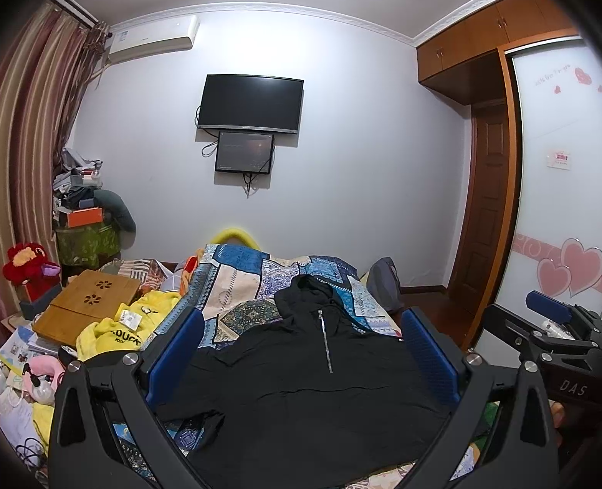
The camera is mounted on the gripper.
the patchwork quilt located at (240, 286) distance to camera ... 0.85 metres.
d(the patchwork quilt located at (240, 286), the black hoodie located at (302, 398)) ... 0.55 metres.
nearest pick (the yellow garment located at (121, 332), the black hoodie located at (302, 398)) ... The black hoodie.
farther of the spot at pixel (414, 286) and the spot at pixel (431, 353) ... The spot at pixel (414, 286).
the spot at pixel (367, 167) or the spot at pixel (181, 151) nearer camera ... The spot at pixel (181, 151).
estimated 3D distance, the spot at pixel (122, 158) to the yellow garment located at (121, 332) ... 1.64 metres.
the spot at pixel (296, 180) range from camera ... 1.71 metres.
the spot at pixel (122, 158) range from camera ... 1.40 metres.
